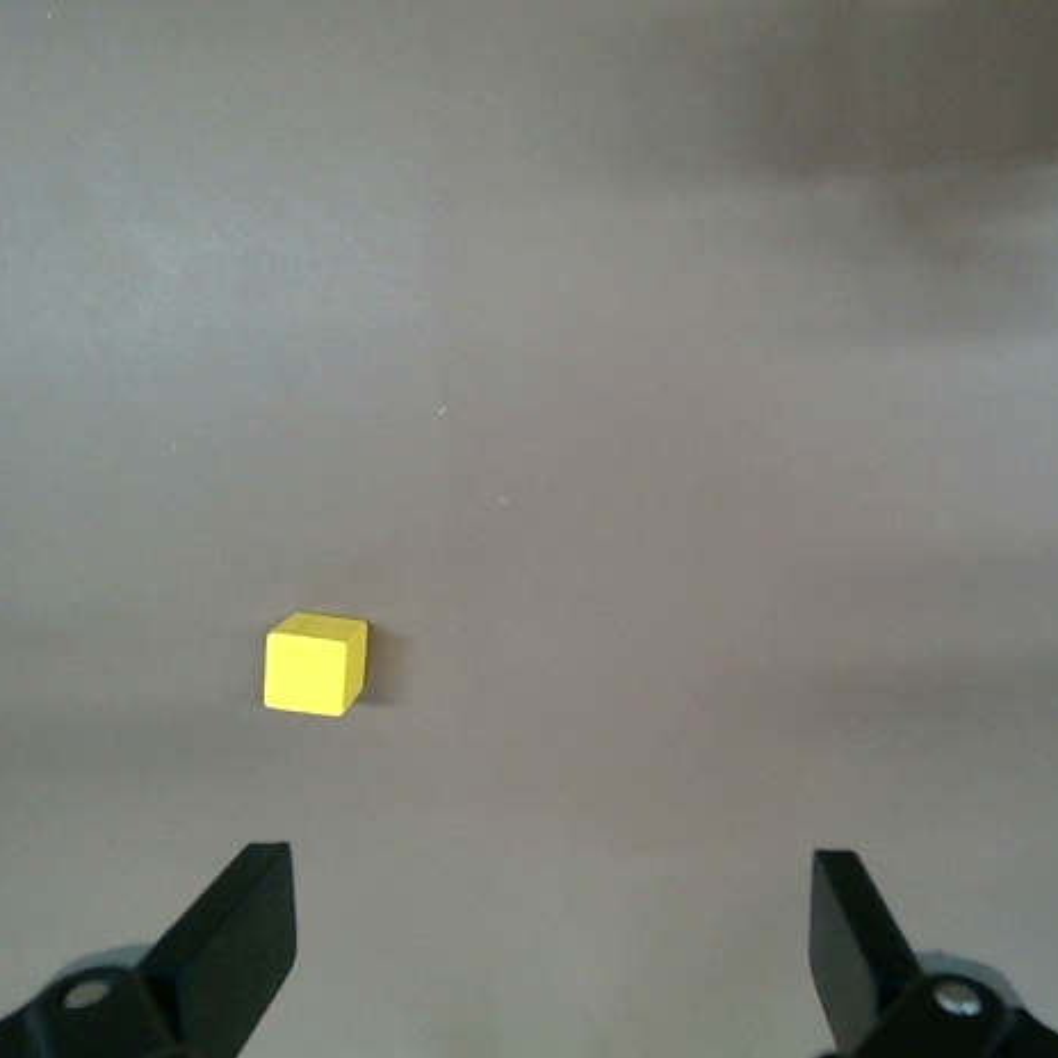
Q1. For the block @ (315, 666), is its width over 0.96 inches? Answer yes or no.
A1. Yes

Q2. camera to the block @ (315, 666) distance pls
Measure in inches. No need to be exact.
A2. Roughly 21 inches

